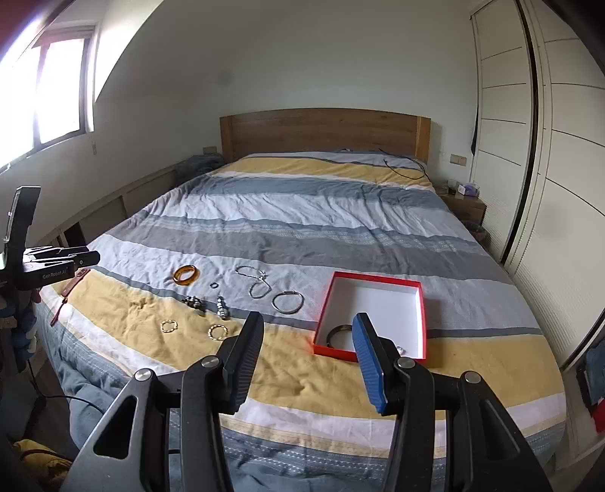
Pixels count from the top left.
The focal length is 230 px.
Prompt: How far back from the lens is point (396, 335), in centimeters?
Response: 42.5 cm

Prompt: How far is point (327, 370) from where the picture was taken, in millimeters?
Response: 368 mm

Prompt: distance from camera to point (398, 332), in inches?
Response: 17.0 in

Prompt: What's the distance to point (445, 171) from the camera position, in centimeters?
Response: 173.4 cm

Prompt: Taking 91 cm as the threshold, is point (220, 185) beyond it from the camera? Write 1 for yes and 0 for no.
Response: 1

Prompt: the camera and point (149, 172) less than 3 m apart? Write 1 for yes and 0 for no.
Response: 1

